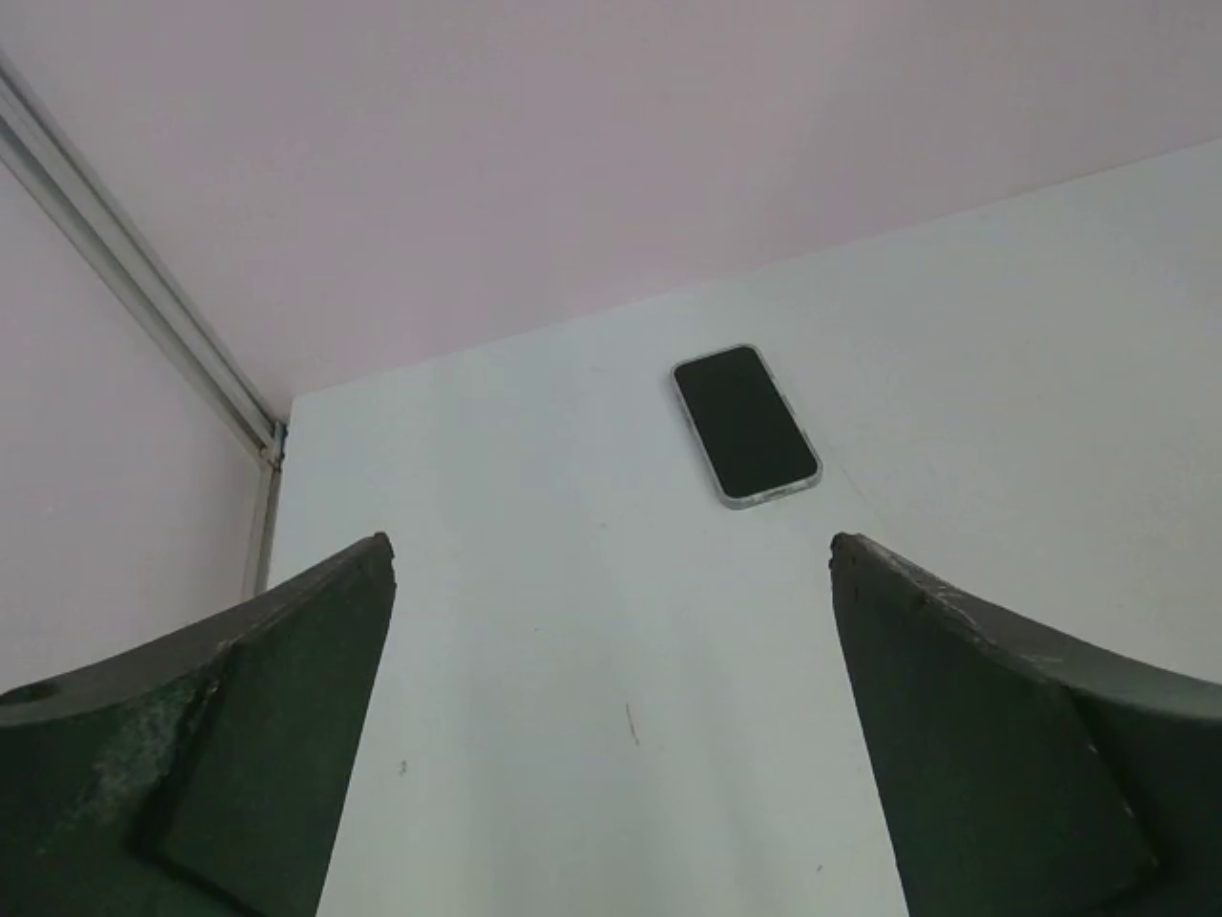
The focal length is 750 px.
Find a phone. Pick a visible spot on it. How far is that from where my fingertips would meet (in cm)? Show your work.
Where the fingertips would meet: pixel (608, 553), depth: about 14.9 cm
Phone: pixel (757, 449), depth: about 54.4 cm
Forward = object depth - fingertip depth = 54.4 - 14.9 = 39.5 cm
Right of the fingertips: about 10.3 cm
Down from the fingertips: about -2.8 cm
Total distance = sqrt(forward^2 + right^2 + down^2) = sqrt(39.5^2 + 10.3^2 + (-2.8)^2) = 40.9 cm
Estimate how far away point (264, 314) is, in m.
0.613
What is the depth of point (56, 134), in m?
0.491
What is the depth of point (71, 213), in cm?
51.1
